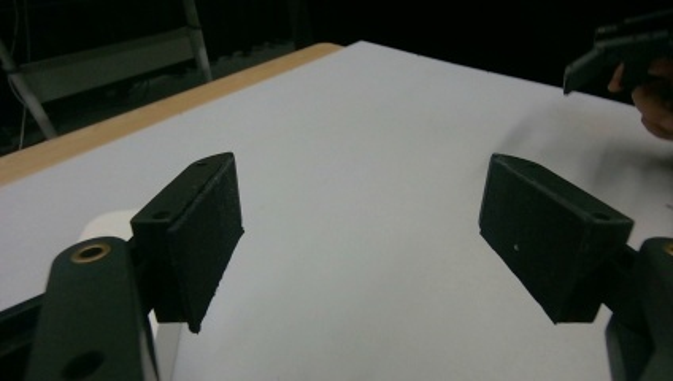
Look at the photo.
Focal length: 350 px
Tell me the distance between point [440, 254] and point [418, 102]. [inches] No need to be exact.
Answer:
11
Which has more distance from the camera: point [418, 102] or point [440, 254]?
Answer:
point [418, 102]
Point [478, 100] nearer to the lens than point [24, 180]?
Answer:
No
